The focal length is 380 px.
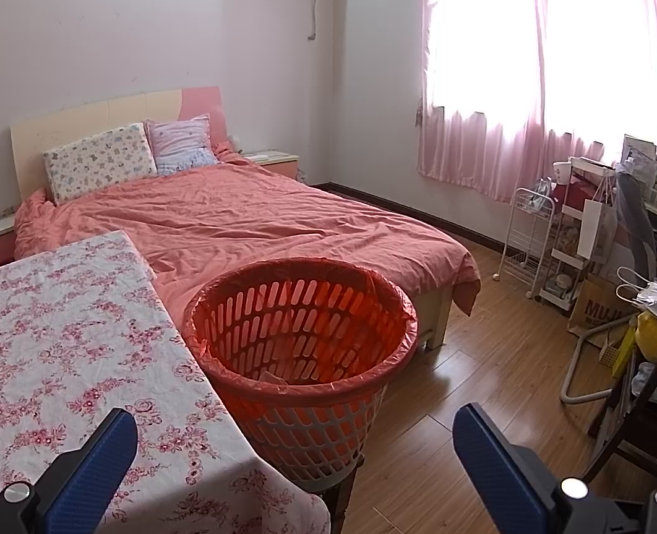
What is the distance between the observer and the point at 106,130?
79.68 inches

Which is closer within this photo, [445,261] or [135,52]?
[445,261]

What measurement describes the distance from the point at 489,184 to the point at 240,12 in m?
2.191

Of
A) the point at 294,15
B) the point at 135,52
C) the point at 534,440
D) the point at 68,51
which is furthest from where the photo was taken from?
the point at 294,15

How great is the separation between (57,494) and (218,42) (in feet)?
9.789

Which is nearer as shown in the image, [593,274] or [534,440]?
[534,440]

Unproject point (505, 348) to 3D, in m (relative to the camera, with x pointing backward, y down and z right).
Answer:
(-1.538, 0.340, 0.787)

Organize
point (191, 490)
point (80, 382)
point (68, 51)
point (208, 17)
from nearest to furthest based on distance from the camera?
1. point (191, 490)
2. point (80, 382)
3. point (68, 51)
4. point (208, 17)

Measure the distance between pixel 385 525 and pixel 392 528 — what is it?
22mm

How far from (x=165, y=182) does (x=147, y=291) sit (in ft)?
5.805

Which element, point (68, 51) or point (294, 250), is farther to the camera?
point (68, 51)

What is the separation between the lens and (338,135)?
3.318 m

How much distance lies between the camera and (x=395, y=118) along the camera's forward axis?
2842mm

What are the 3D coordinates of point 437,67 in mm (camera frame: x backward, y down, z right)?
(-2386, -1424, 794)

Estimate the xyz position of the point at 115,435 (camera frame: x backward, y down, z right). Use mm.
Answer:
(-86, 46, -58)

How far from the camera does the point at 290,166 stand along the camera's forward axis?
2744 millimetres

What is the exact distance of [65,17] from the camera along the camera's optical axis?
160.1cm

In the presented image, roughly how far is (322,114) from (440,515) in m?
3.185

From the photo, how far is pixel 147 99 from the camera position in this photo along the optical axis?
216.8cm

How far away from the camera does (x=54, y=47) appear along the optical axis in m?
1.643

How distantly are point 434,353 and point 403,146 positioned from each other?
1.888m

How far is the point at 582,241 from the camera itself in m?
1.562

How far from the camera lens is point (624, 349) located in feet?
4.228
